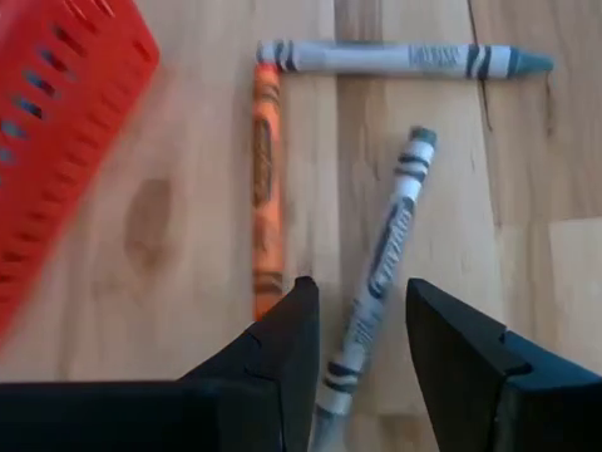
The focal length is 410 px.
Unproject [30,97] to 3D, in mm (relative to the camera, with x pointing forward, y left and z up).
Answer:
(112, 71, 34)

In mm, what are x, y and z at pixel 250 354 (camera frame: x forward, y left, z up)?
(65, 8, -20)

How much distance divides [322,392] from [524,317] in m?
0.057

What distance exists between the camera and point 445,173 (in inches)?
4.63

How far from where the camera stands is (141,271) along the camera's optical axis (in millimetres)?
138

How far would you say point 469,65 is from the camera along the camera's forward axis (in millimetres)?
119

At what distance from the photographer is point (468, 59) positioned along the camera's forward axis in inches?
4.67

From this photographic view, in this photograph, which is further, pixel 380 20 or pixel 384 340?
pixel 380 20

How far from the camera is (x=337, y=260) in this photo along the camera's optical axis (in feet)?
0.395

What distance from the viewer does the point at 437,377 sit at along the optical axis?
0.266ft

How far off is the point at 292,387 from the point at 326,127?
3.49 inches

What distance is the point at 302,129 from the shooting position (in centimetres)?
13.4

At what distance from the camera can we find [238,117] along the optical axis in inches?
5.57

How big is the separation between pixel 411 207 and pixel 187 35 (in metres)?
0.108

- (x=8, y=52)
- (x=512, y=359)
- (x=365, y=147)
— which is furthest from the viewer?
(x=365, y=147)

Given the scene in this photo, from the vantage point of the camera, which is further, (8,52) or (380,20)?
(380,20)

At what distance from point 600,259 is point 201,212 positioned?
0.118m
